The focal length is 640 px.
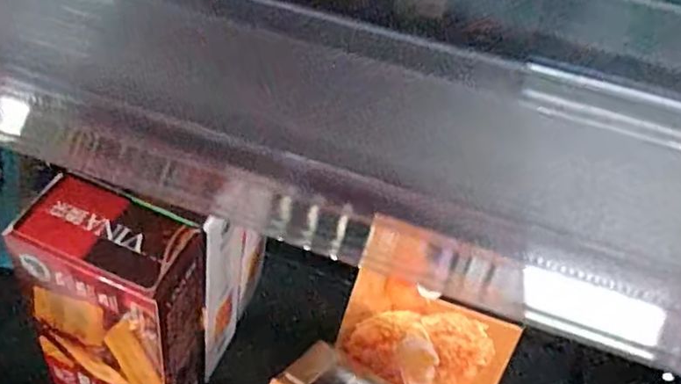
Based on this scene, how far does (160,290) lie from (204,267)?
0.176 ft

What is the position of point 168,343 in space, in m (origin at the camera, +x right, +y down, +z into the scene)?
(-0.094, 0.082, 0.340)

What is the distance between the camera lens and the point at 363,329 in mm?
443

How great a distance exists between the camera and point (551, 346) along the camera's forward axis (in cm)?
53.0

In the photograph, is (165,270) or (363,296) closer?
(165,270)

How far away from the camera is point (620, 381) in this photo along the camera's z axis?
0.512m

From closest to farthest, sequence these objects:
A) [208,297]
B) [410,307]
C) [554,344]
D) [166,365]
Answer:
[166,365] → [208,297] → [410,307] → [554,344]

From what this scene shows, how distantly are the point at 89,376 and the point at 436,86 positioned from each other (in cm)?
35.3

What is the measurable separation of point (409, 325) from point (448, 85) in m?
0.341

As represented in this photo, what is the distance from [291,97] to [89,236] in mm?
231

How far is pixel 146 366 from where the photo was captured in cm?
35.3

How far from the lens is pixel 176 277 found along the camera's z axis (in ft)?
1.032

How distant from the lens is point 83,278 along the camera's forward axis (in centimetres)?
30.7

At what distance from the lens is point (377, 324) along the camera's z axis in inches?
17.28

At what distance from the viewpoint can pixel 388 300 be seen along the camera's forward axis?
1.412 ft

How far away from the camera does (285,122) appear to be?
0.411 feet

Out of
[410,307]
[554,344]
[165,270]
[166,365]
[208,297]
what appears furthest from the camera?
[554,344]

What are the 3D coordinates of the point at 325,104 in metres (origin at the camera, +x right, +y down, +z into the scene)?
(-0.003, -0.016, 0.119)

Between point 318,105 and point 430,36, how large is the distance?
0.025m

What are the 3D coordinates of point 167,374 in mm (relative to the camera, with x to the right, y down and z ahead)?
(-101, 106, 363)

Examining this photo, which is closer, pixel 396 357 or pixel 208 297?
pixel 208 297

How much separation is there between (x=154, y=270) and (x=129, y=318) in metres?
0.031
